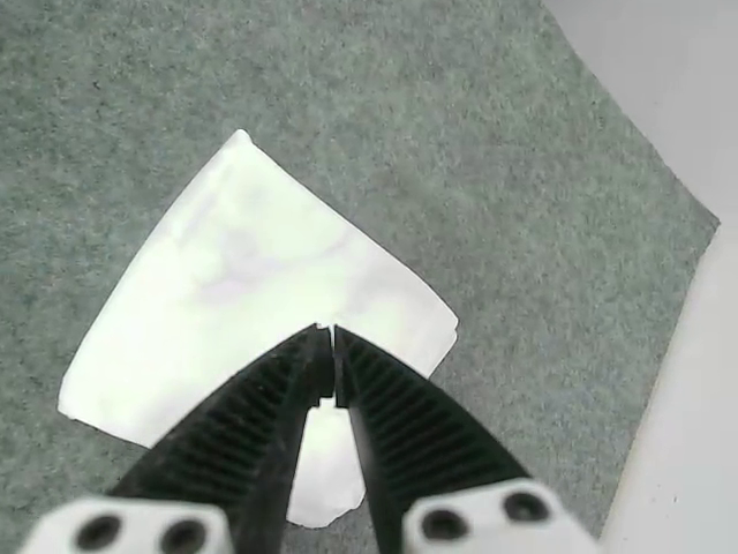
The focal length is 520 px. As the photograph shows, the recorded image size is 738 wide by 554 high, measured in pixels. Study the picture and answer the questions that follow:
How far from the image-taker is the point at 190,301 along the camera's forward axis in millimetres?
251

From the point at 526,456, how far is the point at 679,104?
1.412ft

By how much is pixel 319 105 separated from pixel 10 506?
0.242m

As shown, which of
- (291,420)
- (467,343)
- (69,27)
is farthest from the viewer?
(467,343)

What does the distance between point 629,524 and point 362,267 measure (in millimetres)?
336

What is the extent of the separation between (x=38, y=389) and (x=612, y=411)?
0.403 m

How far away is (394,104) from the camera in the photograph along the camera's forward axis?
31.3 cm

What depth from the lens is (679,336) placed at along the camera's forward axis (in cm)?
48.7

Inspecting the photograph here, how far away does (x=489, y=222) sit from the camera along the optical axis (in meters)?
0.358

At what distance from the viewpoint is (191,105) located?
25.9 cm

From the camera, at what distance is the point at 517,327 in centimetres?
37.7

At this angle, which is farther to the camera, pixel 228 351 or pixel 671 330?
pixel 671 330

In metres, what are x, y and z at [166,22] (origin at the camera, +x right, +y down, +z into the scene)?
(-0.103, -0.124, 0.254)

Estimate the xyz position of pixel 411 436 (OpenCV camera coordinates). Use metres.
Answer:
(0.006, 0.029, 0.096)

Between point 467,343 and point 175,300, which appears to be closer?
point 175,300

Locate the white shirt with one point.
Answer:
[249, 282]

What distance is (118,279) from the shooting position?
0.244 meters

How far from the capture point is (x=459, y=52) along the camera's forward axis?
1.124 ft
